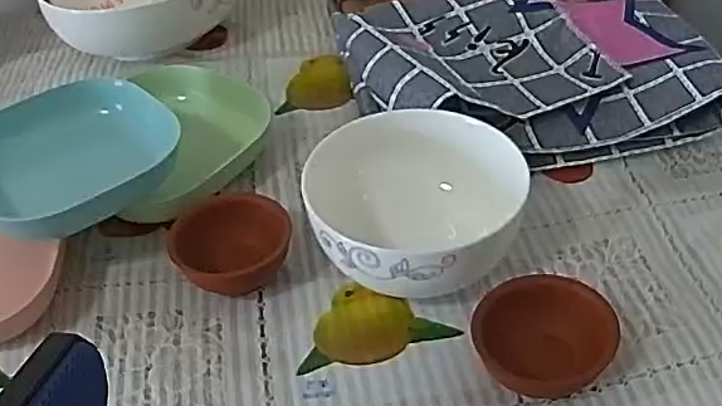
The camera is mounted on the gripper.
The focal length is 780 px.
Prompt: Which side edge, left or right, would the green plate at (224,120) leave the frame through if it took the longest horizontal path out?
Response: Right.

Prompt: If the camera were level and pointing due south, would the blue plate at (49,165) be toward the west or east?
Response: East.

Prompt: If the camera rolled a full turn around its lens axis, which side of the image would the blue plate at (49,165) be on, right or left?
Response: Left.

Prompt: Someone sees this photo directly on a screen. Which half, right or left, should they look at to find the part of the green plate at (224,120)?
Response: Left.

